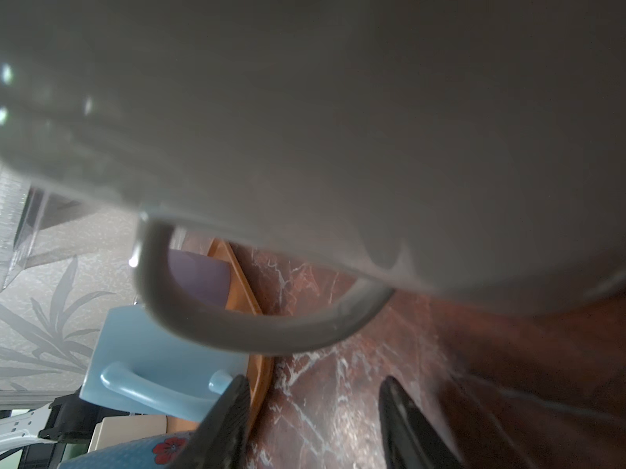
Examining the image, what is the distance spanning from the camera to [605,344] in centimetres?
6.7

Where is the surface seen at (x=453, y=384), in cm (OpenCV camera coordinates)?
(4.9, 4.9, 9.2)

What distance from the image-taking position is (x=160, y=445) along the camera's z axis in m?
0.240

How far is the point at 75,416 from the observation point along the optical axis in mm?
517

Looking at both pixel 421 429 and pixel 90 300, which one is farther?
pixel 90 300

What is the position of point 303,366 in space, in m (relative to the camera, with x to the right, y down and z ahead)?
(-0.006, 0.076, 0.162)

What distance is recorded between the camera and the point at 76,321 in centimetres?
78.5

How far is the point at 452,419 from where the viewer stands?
0.293ft

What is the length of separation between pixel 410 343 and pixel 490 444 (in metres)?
0.037

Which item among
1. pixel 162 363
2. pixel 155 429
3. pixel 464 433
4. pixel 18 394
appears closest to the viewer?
pixel 464 433

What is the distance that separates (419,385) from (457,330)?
0.025m

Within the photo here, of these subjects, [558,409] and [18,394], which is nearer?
[558,409]

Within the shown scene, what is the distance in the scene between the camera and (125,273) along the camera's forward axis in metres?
0.803

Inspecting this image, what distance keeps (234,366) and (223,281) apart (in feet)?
0.391

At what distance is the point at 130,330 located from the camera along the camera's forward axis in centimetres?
18.7

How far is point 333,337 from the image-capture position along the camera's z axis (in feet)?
0.285

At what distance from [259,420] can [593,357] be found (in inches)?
7.28

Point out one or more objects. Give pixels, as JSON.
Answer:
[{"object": "mug", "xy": [310, 121]}]
